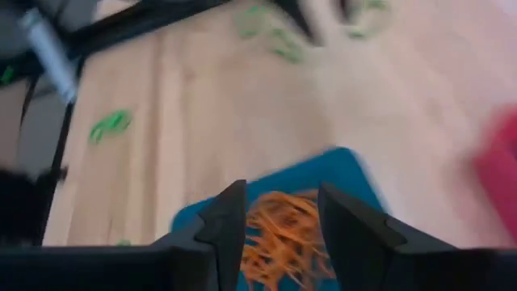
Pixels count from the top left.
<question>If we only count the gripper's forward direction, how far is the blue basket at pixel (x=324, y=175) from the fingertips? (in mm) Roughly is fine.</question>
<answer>137 mm</answer>
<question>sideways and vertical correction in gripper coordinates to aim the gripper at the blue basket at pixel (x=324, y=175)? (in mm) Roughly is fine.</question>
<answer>Right by 52 mm; down by 61 mm</answer>
